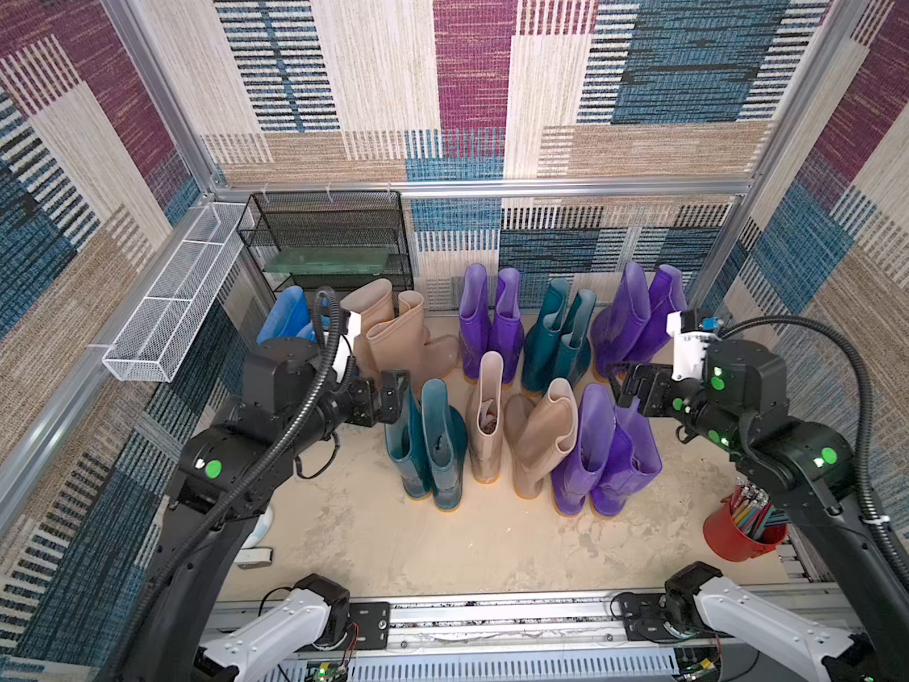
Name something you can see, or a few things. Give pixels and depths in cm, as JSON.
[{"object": "teal boot at back", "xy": [542, 335], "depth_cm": 85.0}, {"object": "white wire mesh basket", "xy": [159, 332], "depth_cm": 73.5}]
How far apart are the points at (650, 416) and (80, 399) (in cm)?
78.5
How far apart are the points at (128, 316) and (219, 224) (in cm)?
33.8
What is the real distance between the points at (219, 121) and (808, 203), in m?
1.159
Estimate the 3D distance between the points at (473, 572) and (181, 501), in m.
0.577
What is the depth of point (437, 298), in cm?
123.0
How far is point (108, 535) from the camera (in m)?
0.679
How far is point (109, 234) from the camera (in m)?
0.691
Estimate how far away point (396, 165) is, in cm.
93.2
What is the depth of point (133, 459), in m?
0.735
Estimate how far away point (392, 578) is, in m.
0.806
